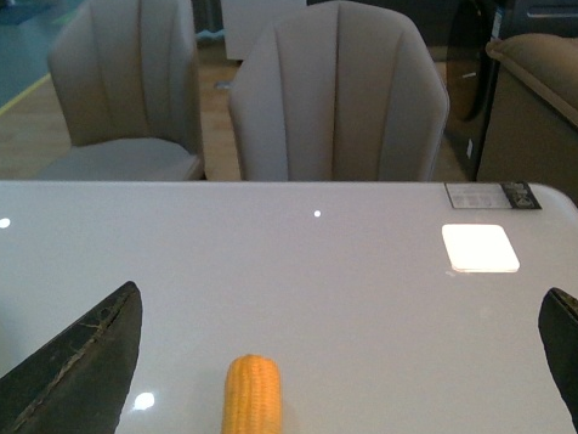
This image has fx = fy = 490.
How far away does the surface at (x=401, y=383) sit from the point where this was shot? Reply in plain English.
The camera is separated from the surface at (x=401, y=383) by 49.3 centimeters.
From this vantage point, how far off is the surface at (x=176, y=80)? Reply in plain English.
From where the picture was taken, the surface at (x=176, y=80) is about 135.8 centimeters away.
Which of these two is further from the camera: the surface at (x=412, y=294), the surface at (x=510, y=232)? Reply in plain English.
Between the surface at (x=412, y=294) and the surface at (x=510, y=232), the greater distance from the camera belongs to the surface at (x=510, y=232).
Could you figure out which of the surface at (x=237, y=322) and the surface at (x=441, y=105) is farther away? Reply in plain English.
Of the surface at (x=237, y=322) and the surface at (x=441, y=105), the one with the larger depth is the surface at (x=441, y=105).
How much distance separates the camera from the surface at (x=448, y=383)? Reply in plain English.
The camera sees the surface at (x=448, y=383) at a depth of 49.4 centimeters.
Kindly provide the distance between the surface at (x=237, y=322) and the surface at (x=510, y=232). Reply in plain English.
Between the surface at (x=237, y=322) and the surface at (x=510, y=232), the distance is 41.5 centimeters.
